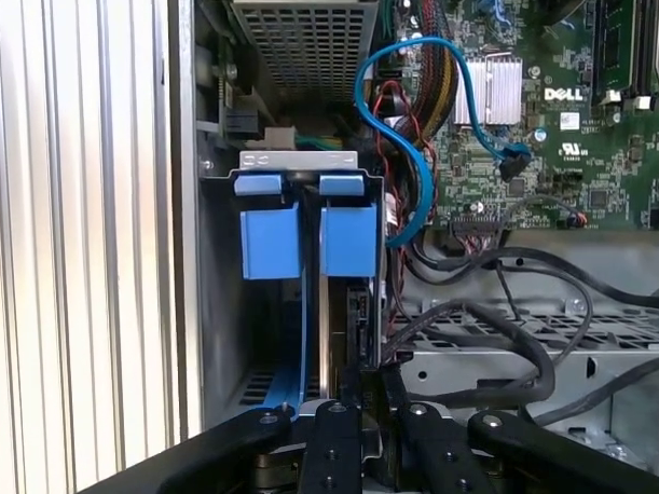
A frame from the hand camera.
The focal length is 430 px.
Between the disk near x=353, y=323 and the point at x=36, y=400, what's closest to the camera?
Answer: disk near x=353, y=323
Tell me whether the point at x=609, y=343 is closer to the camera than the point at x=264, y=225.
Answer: no
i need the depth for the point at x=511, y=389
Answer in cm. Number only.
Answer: 21.2
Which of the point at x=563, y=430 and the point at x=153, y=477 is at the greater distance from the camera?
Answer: point at x=563, y=430
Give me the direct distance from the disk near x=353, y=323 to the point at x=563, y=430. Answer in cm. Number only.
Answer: 14.1
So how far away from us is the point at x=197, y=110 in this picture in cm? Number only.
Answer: 16.4
